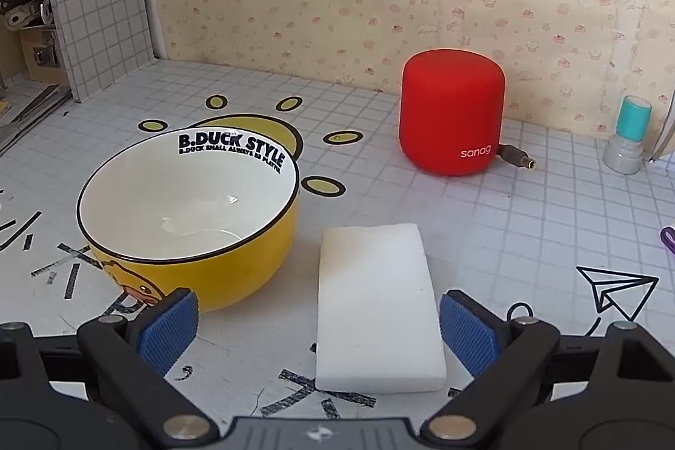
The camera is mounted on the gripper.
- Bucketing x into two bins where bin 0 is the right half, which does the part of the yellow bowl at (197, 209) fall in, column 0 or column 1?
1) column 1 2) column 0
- 1) column 1
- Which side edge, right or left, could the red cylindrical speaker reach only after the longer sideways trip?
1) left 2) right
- 1) left
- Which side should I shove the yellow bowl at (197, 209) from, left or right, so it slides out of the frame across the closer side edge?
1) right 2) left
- 1) right
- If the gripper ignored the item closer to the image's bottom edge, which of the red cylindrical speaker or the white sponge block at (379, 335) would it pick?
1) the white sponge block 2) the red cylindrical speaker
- 2) the red cylindrical speaker
